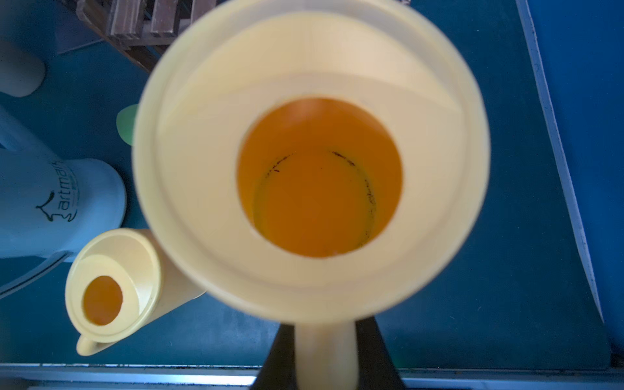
Question: How far does the surface at [557, 24] lie from the point of view of this shot, in mm? Tell me briefly.
Answer: 358 millimeters or so.

Question: Say the depth of the surface at [493, 308]. Measure in mm. Tell me briefly.
Answer: Approximately 290 millimeters.

Question: Who's closer to the camera, the surface at [53, 14] or the surface at [553, 39]? Tell me briefly.
Answer: The surface at [553, 39] is nearer the lens.

